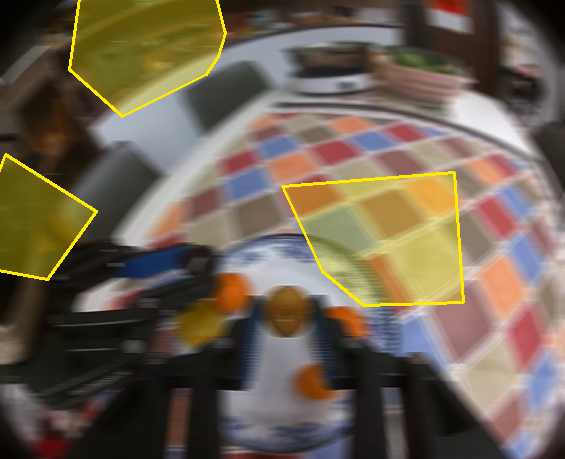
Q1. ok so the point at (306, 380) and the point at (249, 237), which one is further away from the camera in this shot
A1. The point at (249, 237)

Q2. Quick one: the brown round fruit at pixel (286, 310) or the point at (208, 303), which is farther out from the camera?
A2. The point at (208, 303)

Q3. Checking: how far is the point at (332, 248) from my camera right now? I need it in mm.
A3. Roughly 215mm

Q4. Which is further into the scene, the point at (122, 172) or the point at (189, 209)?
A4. The point at (122, 172)

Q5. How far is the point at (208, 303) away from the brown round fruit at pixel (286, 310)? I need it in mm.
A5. Roughly 107mm

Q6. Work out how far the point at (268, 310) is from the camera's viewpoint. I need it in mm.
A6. Roughly 112mm

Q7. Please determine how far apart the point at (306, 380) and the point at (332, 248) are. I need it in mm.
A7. Roughly 127mm

